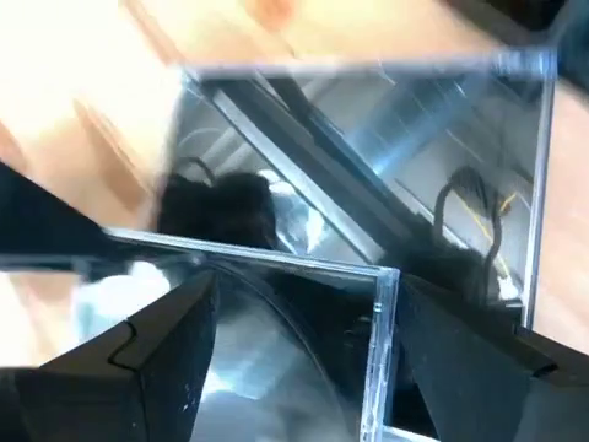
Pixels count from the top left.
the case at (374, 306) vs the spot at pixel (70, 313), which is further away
Comparing the case at (374, 306) with the spot at pixel (70, 313), the object at greater depth is the spot at pixel (70, 313).
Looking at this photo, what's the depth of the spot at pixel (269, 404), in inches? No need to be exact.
The spot at pixel (269, 404) is at a depth of 5 in.
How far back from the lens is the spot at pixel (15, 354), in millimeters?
Relative to the camera, the spot at pixel (15, 354) sits at a depth of 183 mm.
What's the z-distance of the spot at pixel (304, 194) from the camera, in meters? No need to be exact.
The spot at pixel (304, 194) has a depth from the camera of 0.14 m.
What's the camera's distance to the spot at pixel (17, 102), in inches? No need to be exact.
In camera coordinates, the spot at pixel (17, 102) has a depth of 8 in.
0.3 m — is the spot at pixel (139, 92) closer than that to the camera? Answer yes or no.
Yes
